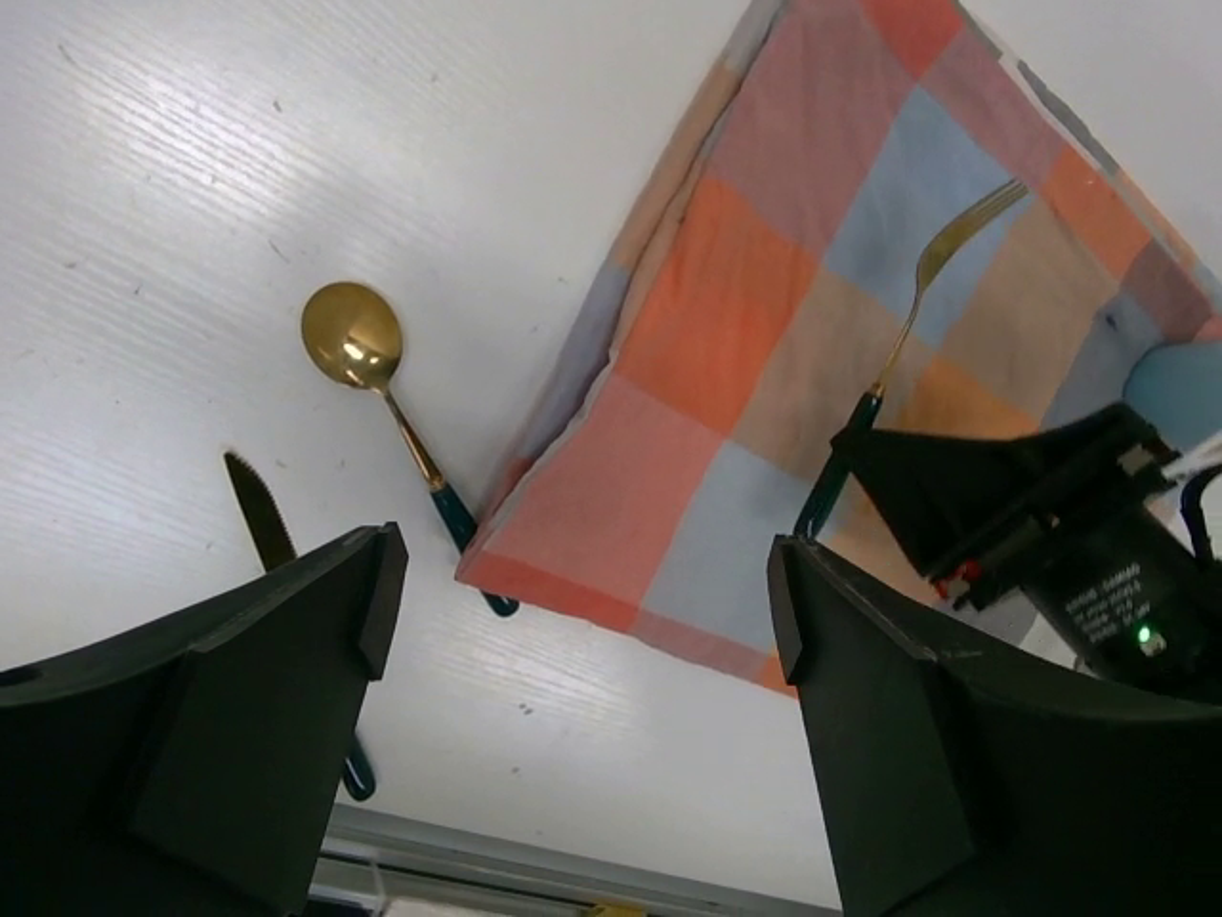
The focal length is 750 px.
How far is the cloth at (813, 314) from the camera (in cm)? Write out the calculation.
Physical size ≈ 41.2 cm
Opposite edges: (490, 592), (1059, 104)
Size in pixels = √((1059 - 490)² + (592 - 104)²) = 750 px
Depth = focal length · physical size / size in pixels = 750 · 41.2 / 750 = 41.2 cm
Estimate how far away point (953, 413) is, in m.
0.458
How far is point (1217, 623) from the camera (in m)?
0.259
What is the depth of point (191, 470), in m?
0.326
